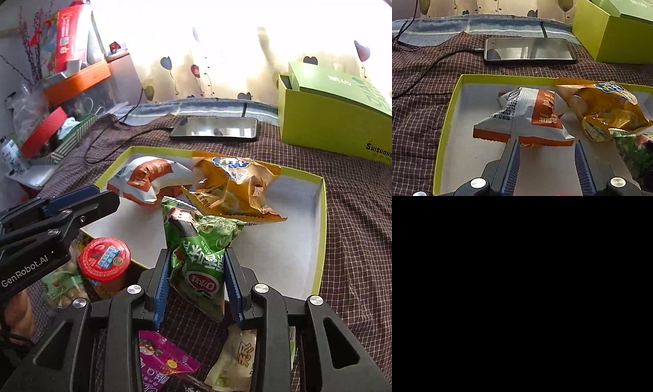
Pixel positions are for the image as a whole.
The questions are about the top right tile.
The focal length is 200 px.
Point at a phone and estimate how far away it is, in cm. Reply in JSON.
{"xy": [530, 49], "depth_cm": 34.7}
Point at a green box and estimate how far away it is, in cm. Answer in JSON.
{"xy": [630, 37], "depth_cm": 34.6}
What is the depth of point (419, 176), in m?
0.157
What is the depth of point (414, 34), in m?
0.349
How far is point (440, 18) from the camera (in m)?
0.383
